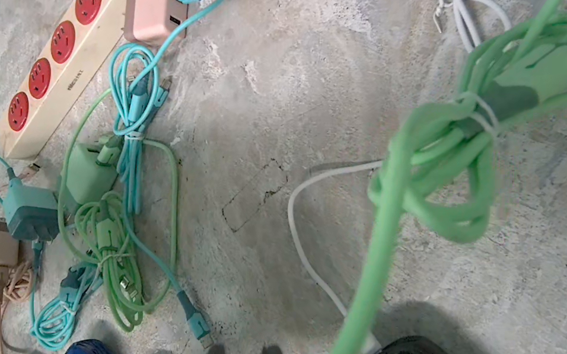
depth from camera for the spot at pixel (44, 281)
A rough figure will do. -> 38 cm
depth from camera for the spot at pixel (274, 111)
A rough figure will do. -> 26 cm
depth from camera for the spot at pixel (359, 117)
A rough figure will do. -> 23 cm
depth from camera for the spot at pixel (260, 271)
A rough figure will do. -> 26 cm
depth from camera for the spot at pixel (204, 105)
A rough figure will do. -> 29 cm
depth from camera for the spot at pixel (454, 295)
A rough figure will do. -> 21 cm
